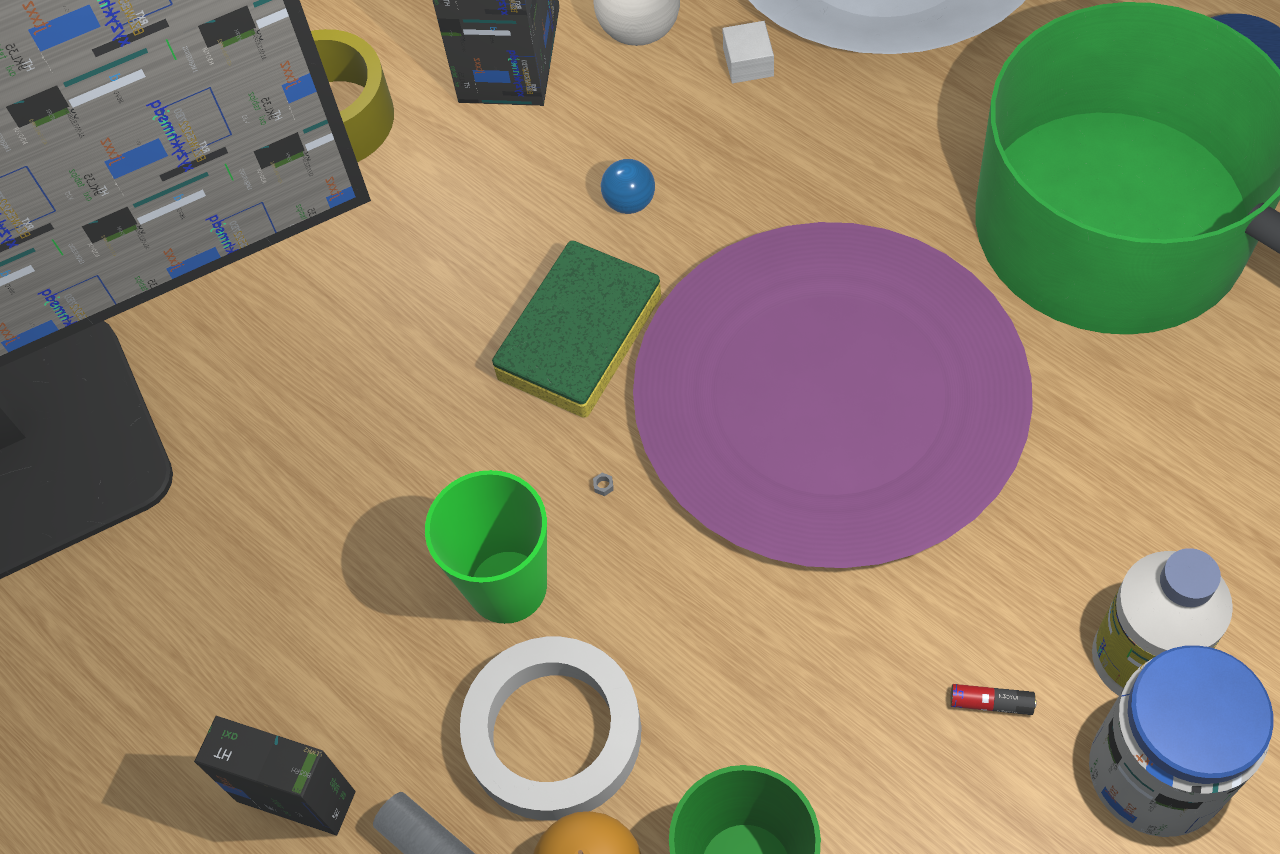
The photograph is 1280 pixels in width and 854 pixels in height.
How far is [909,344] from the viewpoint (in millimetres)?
1128

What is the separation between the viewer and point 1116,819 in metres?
0.969

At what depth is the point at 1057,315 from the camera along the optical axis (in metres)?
1.128

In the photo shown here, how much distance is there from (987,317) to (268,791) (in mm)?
568

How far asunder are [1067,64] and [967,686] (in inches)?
18.05

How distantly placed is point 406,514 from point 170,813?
24.1cm

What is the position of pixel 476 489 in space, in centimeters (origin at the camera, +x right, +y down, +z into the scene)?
(-10.1, 3.9, 100.9)

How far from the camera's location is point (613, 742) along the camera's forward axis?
3.238ft

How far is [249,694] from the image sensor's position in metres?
1.043

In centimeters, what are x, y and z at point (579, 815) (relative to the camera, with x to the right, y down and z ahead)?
(-3.5, 22.5, 94.2)

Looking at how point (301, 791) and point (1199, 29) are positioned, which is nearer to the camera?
point (301, 791)

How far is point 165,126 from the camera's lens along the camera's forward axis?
0.949 metres

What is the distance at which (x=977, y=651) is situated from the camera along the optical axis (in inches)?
40.31

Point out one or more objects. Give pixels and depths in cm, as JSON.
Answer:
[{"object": "bottle", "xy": [1161, 613], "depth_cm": 91.4}, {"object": "jar", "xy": [1181, 740], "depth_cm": 86.8}]

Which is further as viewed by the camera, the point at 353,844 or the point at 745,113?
the point at 745,113

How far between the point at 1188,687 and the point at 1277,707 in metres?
0.149

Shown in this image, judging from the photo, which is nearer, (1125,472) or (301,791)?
(301,791)

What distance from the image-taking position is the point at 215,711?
3.408 feet
